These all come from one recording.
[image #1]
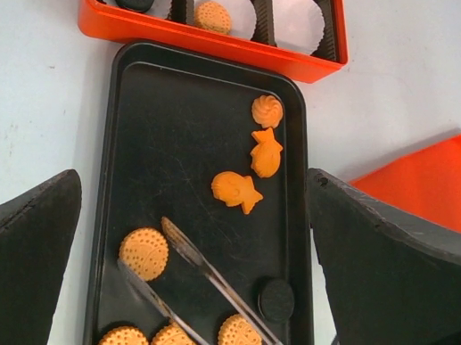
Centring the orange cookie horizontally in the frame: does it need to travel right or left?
Right

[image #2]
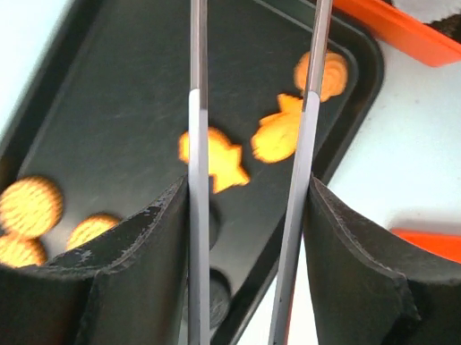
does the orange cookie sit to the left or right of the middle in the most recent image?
Left

